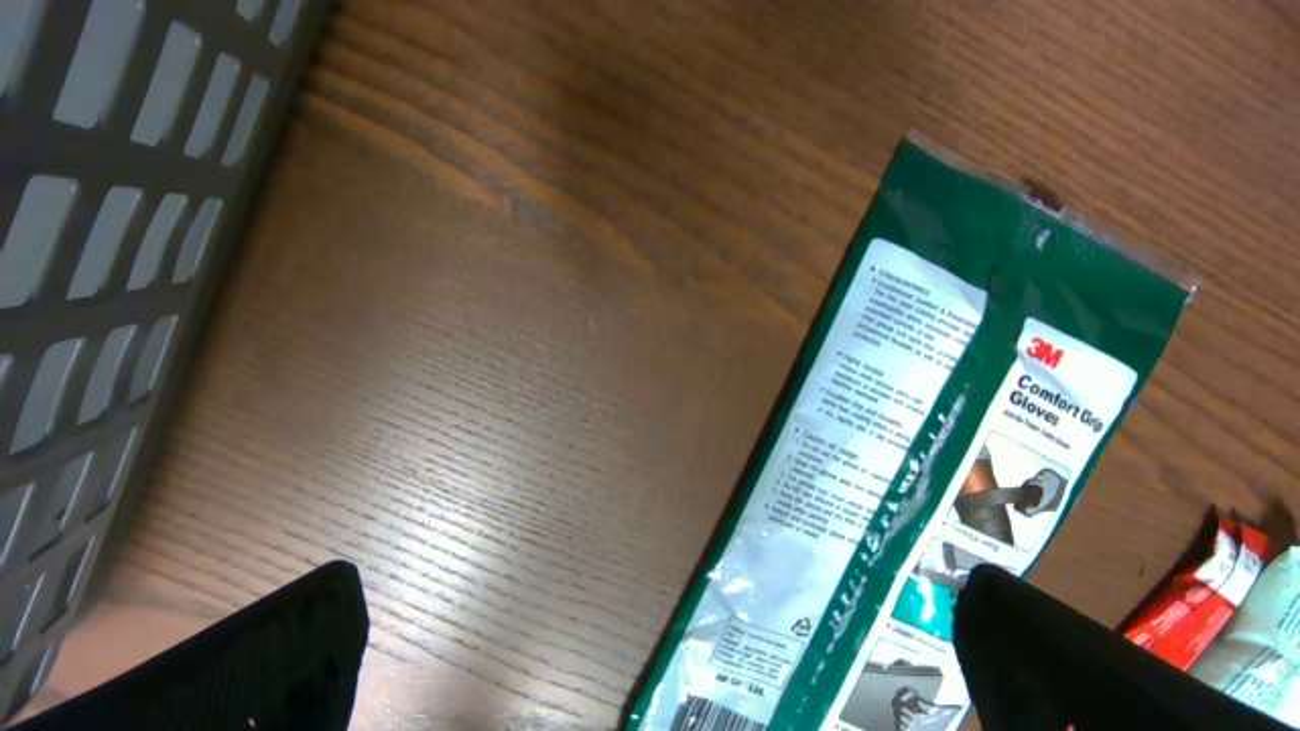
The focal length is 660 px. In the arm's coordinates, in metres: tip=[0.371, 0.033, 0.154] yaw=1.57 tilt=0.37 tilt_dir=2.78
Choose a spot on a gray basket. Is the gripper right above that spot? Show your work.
Gray basket: at (147, 82)
Spot straight below the gripper: (594, 409)
Gap right in the picture ≈ -0.097 m
Gap up in the picture ≈ 0.087 m
Picture right, in the arm's axes = (cos(yaw), sin(yaw)) = (cos(1.57), sin(1.57)) = (0.001, 1.000)
Picture up, in the arm's axes = (-sin(yaw), cos(yaw)) = (-1.000, 0.001)
Move = gap right * picture right + gap up * picture up = -0.097 * (0.001, 1.000) + 0.087 * (-1.000, 0.001) = (-0.087, -0.097) m
Target = tip + move = (0.371, 0.033) + (-0.087, -0.097) = (0.284, -0.064) m
Length of the move = sqrt((-0.087)^2 + (-0.097)^2) = 0.130 m
Lined up (within 0.02 m)? 0.130 >= 0.02, so no
